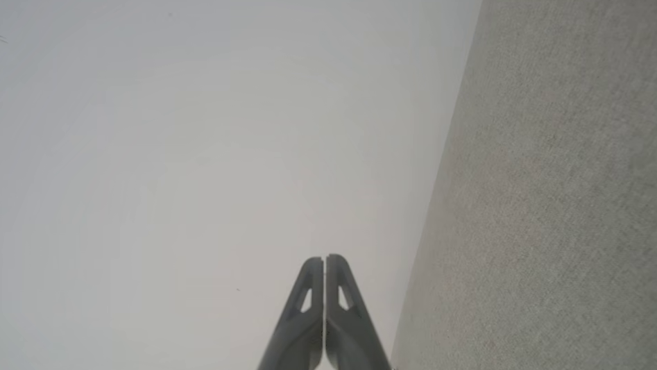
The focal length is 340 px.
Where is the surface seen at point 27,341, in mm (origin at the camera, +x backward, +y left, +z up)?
(-775, 741, -383)

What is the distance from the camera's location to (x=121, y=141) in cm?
57.1

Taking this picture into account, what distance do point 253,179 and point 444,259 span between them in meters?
0.378

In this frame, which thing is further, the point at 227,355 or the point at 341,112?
the point at 227,355

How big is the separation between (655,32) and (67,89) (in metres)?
0.672

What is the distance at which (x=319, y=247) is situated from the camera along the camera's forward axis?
689 millimetres

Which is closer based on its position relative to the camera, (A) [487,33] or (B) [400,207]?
(A) [487,33]

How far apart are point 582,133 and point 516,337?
0.134 meters

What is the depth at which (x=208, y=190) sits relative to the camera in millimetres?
623

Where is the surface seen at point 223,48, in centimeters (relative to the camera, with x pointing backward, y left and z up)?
(-52.3, 15.9, 20.5)

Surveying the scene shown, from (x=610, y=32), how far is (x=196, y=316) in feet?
2.719

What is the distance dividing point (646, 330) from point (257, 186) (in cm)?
55.8

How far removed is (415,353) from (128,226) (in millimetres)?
558

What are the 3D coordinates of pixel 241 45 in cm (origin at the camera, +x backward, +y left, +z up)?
(-52.3, 13.2, 20.9)

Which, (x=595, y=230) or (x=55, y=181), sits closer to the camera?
(x=595, y=230)

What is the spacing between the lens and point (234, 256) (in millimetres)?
692

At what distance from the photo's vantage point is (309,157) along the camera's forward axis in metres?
0.606

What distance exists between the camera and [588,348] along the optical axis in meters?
0.165

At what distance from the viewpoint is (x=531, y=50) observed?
0.764 feet

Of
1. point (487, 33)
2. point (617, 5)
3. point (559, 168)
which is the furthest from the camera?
point (487, 33)

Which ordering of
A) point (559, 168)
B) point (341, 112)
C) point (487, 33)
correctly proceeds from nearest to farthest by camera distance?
point (559, 168) < point (487, 33) < point (341, 112)

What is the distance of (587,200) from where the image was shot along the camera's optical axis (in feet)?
0.569

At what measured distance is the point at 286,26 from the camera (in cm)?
51.4
